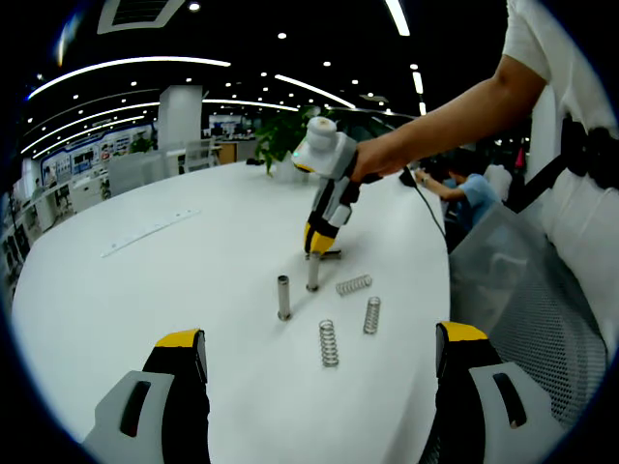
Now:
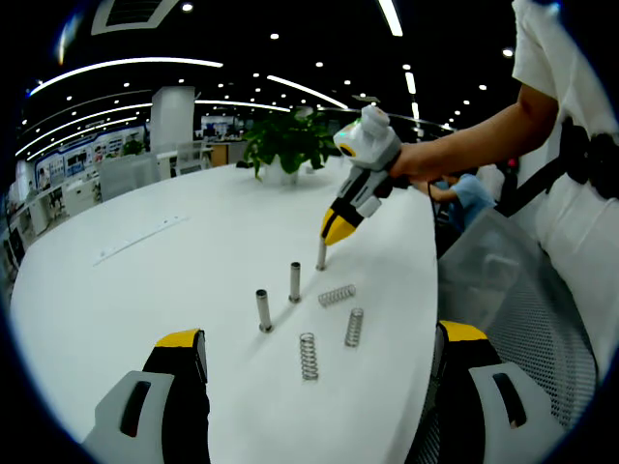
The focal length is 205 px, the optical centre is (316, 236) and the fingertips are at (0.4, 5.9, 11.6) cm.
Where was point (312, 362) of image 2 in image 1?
[333, 348]
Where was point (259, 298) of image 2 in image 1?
[281, 283]
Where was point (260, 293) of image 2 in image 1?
[282, 278]
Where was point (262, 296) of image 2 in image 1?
[284, 281]
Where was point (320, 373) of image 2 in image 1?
[340, 360]
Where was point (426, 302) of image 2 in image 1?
[438, 292]
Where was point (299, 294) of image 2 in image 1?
[317, 283]
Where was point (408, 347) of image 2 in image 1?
[423, 336]
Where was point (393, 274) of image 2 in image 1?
[405, 266]
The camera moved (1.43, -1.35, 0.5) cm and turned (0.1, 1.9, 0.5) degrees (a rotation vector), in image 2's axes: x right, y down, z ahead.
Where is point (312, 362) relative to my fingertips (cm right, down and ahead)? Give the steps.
In image 1: (333, 348)
Lens distortion: too large to triangulate
Depth ≈ 18.5 cm
Right of the camera ≈ -0.4 cm
Down from the camera ≈ 13.1 cm
From the fingertips = (right, down, depth) - fingertips = (-0.4, 13.1, 18.5) - (0.4, 5.9, 11.6) = (-0.8, 7.2, 6.9) cm
Between the fingers? no
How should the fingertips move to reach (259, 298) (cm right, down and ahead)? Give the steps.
In image 1: (281, 283)
Lens distortion: too large to triangulate
Depth ≈ 18.7 cm
Right of the camera ≈ -5.5 cm
Down from the camera ≈ 6.0 cm
From the fingertips = (right, down, depth) - fingertips = (-5.5, 6.0, 18.7) - (0.4, 5.9, 11.6) = (-5.9, 0.1, 7.1) cm
Between the fingers? no
